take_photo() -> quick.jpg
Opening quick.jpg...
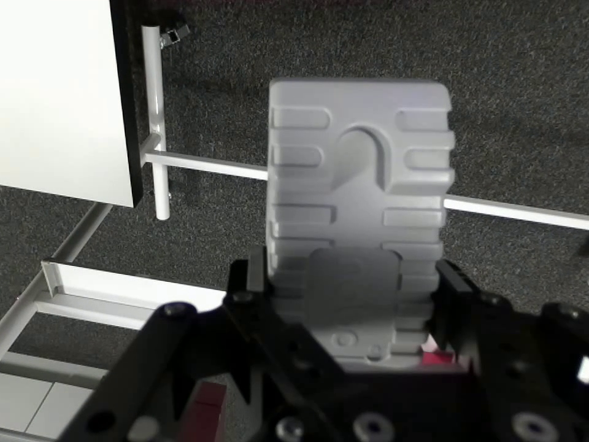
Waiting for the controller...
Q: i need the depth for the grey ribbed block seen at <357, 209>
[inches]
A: 5.4 in.
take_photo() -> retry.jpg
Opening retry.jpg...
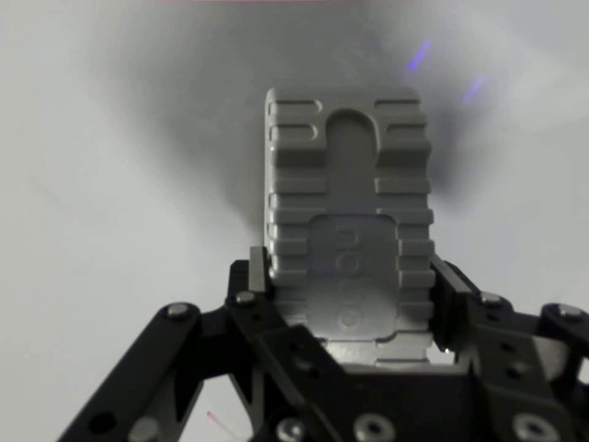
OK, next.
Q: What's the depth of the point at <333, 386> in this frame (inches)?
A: 3.3 in.
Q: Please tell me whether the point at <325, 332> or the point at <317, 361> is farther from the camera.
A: The point at <325, 332>.
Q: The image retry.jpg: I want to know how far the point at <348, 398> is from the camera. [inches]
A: 3.2 in.
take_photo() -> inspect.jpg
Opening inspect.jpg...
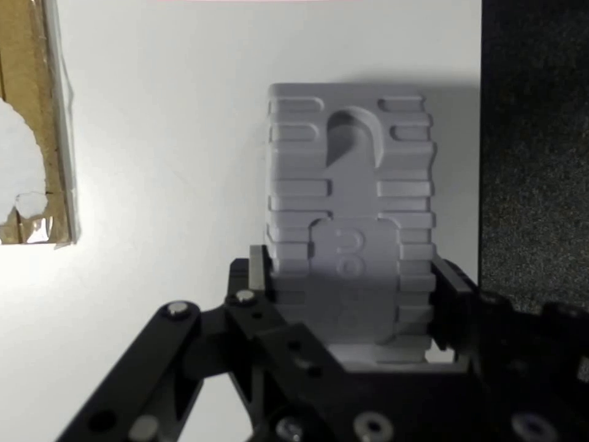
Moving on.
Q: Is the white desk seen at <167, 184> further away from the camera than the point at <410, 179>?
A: Yes.
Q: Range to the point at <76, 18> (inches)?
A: 7.5 in.
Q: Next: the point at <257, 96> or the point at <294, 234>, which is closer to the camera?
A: The point at <294, 234>.
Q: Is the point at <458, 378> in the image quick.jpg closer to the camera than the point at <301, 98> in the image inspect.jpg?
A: Yes.
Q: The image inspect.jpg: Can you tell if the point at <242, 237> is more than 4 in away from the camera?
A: Yes.
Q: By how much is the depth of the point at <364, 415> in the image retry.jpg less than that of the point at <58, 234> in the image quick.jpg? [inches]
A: 54.8 in.
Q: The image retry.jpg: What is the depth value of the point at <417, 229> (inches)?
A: 5.6 in.
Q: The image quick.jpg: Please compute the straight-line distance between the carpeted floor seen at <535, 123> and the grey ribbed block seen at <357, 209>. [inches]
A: 45.2 in.
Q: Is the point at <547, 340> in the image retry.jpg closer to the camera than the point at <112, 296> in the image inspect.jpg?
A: Yes.
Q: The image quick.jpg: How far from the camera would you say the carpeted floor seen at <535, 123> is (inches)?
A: 43.4 in.
